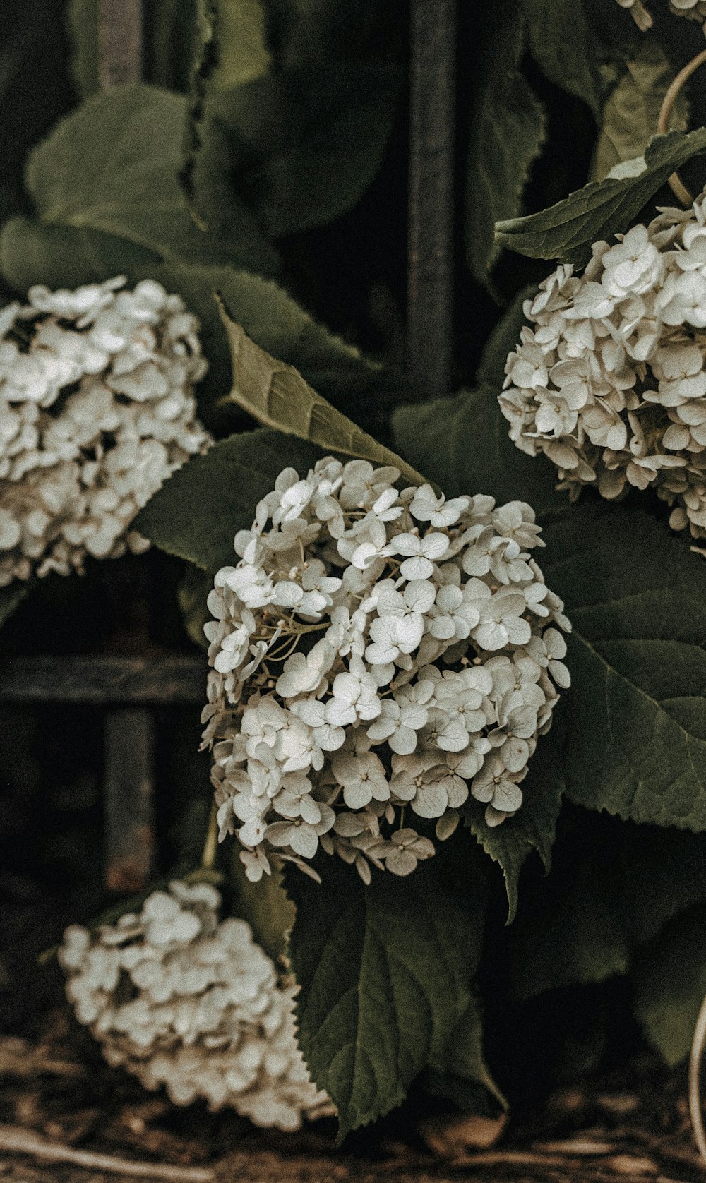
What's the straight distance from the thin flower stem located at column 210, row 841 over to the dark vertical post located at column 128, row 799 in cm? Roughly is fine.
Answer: 7
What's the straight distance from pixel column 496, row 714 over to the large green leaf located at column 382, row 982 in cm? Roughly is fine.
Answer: 13
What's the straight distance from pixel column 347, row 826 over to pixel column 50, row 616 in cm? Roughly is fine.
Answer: 29
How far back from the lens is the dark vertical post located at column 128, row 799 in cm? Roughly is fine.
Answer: 75
